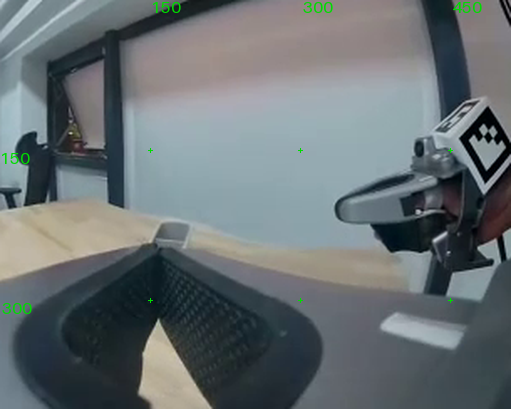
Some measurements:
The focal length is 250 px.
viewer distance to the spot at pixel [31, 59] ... 134.0 centimeters
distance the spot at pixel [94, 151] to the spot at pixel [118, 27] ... 101.8 centimeters
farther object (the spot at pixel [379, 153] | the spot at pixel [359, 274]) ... The spot at pixel [379, 153]
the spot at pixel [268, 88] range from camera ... 110.5 centimeters
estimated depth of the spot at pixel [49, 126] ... 168.7 centimeters
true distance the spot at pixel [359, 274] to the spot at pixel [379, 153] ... 57.0 centimeters
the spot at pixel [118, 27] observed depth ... 118.3 centimeters
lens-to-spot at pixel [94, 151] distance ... 170.4 centimeters
